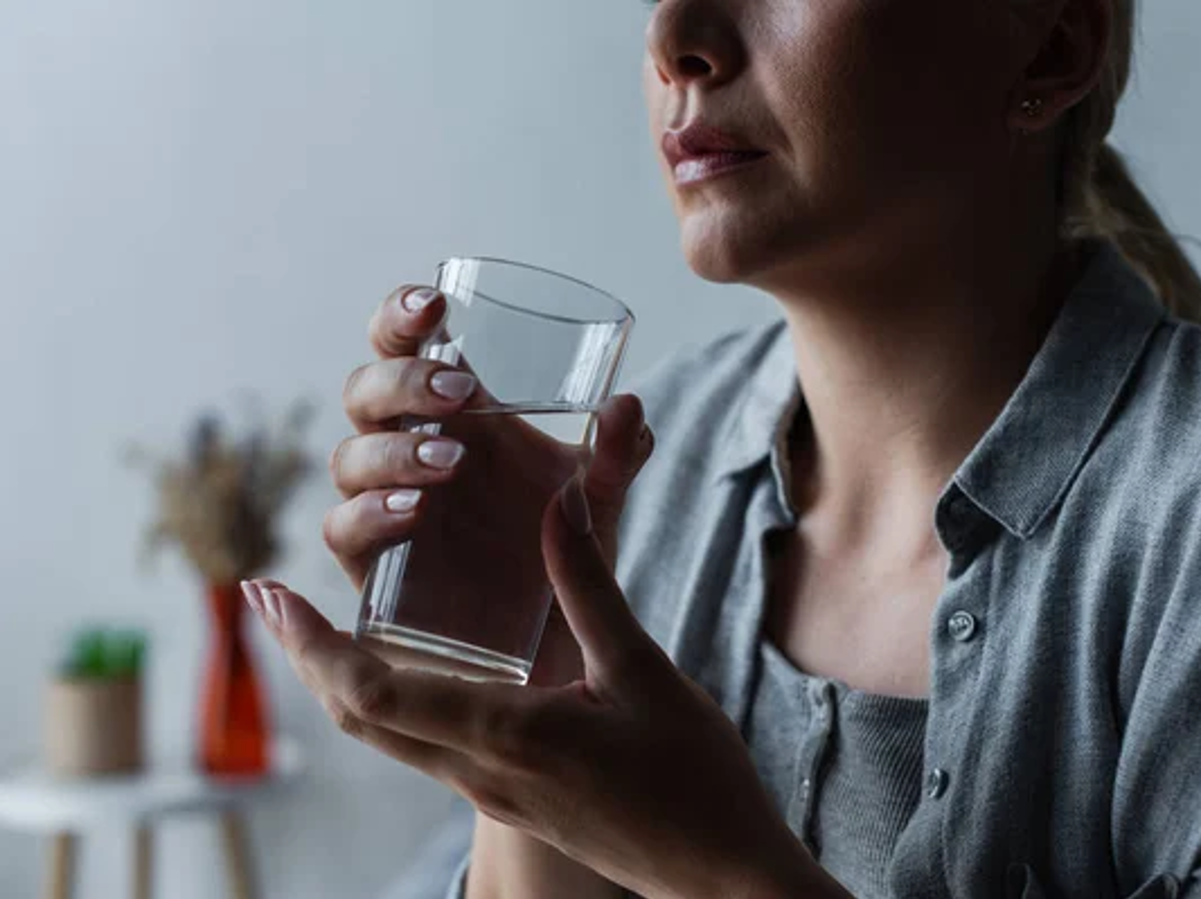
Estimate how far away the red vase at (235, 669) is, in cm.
252.0
